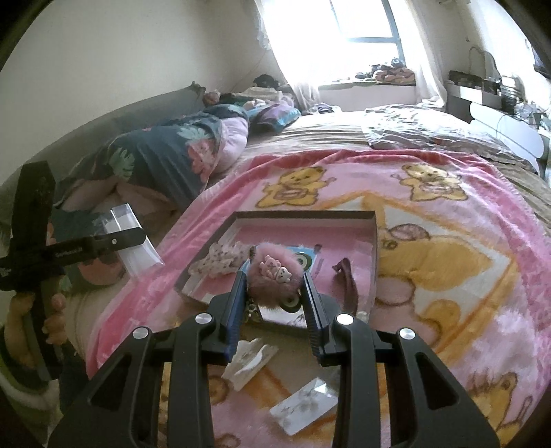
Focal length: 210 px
How much jaw opening does the fluffy pink pompom charm near [274, 274] require?
[A] 0.030 m
[B] 0.014 m
Answer: [A]
Tell me the distance from the viewpoint to the fluffy pink pompom charm near [274, 274].
[A] 0.108 m
[B] 0.072 m
Answer: [A]
